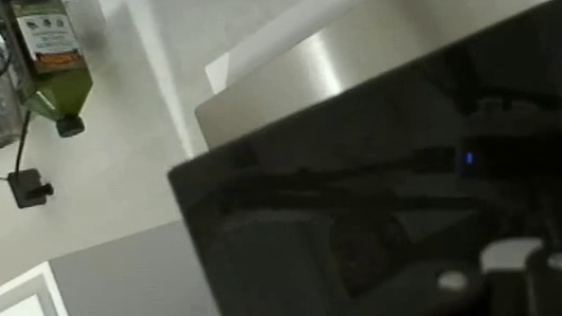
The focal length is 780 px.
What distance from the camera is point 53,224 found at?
1.853 metres

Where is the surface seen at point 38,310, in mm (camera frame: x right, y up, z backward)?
(-356, -229, -1258)

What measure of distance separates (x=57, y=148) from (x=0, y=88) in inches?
6.46

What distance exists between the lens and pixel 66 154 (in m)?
1.739

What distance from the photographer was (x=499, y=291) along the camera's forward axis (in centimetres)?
12.2

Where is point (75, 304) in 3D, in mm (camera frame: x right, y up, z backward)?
(-302, -222, -1252)

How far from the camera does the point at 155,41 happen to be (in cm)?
147.6

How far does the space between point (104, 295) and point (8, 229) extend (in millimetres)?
783

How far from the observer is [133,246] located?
1355mm

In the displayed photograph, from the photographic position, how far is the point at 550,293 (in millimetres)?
112

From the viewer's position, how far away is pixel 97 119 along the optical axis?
1.640 metres

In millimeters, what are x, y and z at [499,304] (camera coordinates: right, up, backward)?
(35, -23, -120)

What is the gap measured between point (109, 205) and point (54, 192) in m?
0.179

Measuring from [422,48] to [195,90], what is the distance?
1073 millimetres

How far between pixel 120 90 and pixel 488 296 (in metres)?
1.499

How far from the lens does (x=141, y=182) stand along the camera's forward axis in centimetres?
161.1

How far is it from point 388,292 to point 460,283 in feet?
0.036

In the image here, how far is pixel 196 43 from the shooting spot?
1411mm
